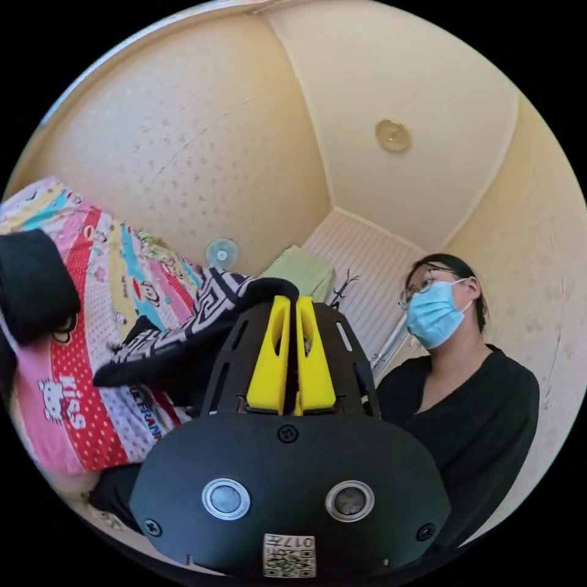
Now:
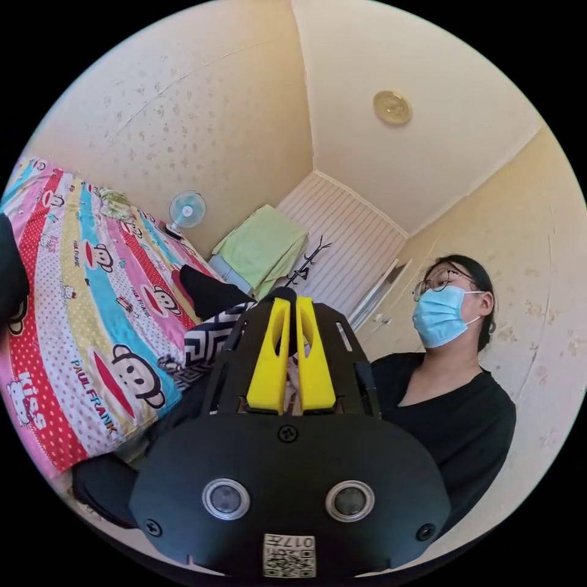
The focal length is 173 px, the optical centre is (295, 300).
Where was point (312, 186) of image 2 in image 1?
[333, 223]
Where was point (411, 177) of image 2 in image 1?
[424, 199]
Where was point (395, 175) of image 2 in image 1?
[409, 200]
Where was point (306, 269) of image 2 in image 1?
[336, 304]
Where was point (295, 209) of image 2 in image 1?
[320, 247]
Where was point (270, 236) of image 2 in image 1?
[299, 275]
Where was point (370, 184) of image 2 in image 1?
[387, 213]
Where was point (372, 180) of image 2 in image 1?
[388, 208]
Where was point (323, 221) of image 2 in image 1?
[348, 255]
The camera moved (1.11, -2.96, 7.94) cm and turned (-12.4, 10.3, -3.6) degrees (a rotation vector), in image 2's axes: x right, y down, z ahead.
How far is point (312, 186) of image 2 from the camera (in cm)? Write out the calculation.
In image 1: (333, 223)
Lens distortion: too large to triangulate
Depth ≈ 324.1 cm
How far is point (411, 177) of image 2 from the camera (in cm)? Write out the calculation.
In image 1: (424, 199)
Lens distortion: too large to triangulate
Depth ≈ 183.4 cm
